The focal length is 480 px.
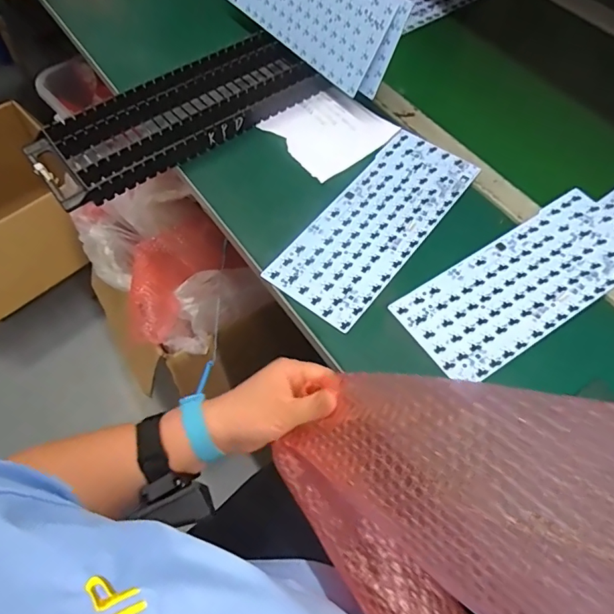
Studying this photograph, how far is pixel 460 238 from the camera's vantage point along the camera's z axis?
592 millimetres

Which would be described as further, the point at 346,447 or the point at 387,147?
the point at 387,147

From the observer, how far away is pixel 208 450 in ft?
1.40

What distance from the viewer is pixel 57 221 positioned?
4.077 feet

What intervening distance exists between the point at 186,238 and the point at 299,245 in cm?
51.8

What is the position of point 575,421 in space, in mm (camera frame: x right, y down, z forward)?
(135, 58, 253)

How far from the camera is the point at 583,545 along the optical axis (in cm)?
25.3

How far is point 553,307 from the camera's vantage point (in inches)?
21.70

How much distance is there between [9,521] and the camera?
8.79 inches

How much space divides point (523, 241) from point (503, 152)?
29.6 cm

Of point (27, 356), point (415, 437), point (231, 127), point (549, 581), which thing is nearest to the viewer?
point (549, 581)

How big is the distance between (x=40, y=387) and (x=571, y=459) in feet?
4.51

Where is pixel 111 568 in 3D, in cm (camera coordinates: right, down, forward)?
(-9.7, 13.0, 23.0)

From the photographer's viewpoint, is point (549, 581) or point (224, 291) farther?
point (224, 291)

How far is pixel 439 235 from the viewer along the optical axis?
23.34 inches

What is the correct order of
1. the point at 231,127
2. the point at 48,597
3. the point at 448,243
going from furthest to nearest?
the point at 231,127
the point at 448,243
the point at 48,597

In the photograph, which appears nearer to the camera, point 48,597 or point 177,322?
point 48,597

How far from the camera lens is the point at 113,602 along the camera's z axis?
0.21 m

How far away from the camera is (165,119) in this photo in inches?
26.10

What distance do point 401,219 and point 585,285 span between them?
218 mm

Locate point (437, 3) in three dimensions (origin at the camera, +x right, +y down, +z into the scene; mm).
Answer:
(225, -531, 865)

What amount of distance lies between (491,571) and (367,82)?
1.938 feet

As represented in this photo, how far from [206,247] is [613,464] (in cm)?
89.9
